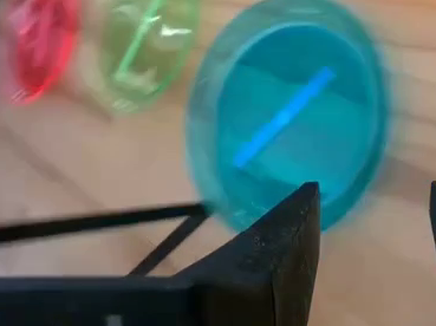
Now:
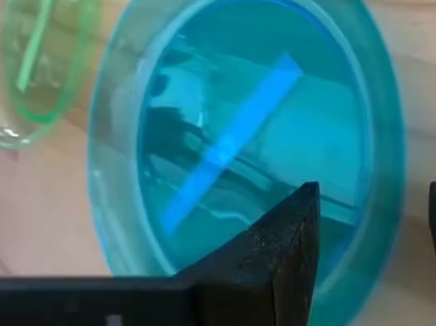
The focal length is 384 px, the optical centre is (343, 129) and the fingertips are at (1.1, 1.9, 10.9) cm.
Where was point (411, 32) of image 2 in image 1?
[410, 61]
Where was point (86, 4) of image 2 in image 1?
[189, 21]
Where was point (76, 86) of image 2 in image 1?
[177, 77]
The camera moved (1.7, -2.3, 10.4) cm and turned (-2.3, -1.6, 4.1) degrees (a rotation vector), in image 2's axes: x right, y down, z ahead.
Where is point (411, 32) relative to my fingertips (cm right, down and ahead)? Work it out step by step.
In image 1: (410, 61)
Lens distortion: small
Without the rotation = (410, 61) rotated by (2.3, 1.6, -4.1) degrees = (416, 40)
Parallax in y = 40 − 32 = 8 px, too small to triangulate
Depth ≈ 11.8 cm
Right of the camera = (x − centre x) × depth ÷ focal length = (411 − 343) × 11.8 ÷ 384 = 2.1 cm
Down from the camera = (y − centre y) × depth ÷ focal length = (32 − 129) × 11.8 ÷ 384 = -3.0 cm
Offset = (right, down, depth) − fingertips = (2.1, -3.0, 11.8) − (1.1, 1.9, 10.9) = (1.0, -4.9, 0.9) cm
Between the fingers? no
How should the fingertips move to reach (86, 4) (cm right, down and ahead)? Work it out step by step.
In image 1: (189, 21)
Lens distortion: small
Without the rotation = (189, 21) rotated by (2.3, 1.6, -4.1) degrees = (192, 16)
Parallax in x = 192 − 86 = 106 px
Pixels from centre = 192 − 343 = -151 px
Depth = (focal length × move right − pixels from centre × move ahead) ÷ parallax = (384 × 1.7 − (-151) × 10.4) ÷ 106 = (652.8 − (-1570.4)) ÷ 106 = 2223.2 ÷ 106 = 21.0 cm
Right of the camera = (x − centre x) × depth ÷ focal length = (86 − 343) × 21.0 ÷ 384 = -14.1 cm
Down from the camera = (y − centre y) × depth ÷ focal length = (4 − 129) × 21.0 ÷ 384 = -6.8 cm
Offset = (right, down, depth) − fingertips = (-14.1, -6.8, 21.0) − (1.1, 1.9, 10.9) = (-15.2, -8.7, 10.1) cm
Between the fingers? no
